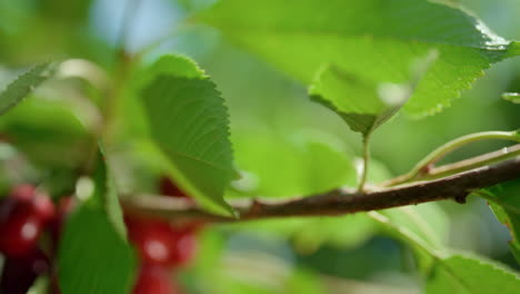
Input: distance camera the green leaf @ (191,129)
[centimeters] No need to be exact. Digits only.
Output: 29
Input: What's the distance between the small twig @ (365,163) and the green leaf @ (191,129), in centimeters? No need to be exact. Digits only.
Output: 6
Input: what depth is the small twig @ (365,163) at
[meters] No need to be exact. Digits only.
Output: 0.30
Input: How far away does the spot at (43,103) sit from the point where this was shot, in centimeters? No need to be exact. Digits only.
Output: 43
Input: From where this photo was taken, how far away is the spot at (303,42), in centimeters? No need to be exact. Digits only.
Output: 37
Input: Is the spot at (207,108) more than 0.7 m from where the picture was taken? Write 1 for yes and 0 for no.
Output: 0
